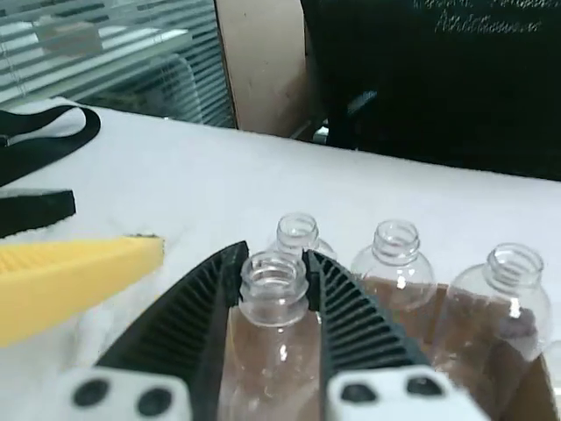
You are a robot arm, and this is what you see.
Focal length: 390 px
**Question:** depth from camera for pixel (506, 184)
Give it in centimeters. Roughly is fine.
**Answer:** 41 centimeters

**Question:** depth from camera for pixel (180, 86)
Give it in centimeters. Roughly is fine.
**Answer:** 105 centimeters

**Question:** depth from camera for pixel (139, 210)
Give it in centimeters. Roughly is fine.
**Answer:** 43 centimeters

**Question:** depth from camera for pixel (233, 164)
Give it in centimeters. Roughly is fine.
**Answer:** 50 centimeters

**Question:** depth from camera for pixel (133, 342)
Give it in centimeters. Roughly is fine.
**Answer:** 9 centimeters

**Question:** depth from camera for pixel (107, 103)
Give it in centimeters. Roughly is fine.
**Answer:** 88 centimeters

